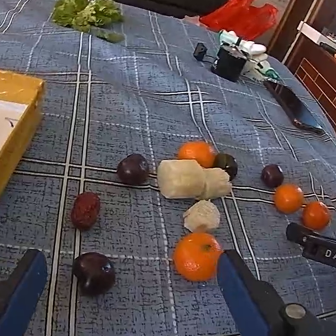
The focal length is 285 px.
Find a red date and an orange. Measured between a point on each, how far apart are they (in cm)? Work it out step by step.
Red date: at (85, 209), depth ≈ 20.7 cm
Orange: at (196, 256), depth ≈ 19.2 cm
Difference across the image ≈ 8.6 cm
Depth difference = 20.7 − 19.2 = 1.5 cm
Straight-line distance = √(difference across the image² + depth difference²) = √(8.6² + 1.5²) = 8.7 cm
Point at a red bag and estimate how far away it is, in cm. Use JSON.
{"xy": [240, 12], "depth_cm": 104.4}
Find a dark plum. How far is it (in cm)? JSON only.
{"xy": [93, 273], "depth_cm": 17.0}
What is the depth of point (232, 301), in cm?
8.3
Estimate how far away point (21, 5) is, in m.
0.495
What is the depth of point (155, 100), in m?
0.363
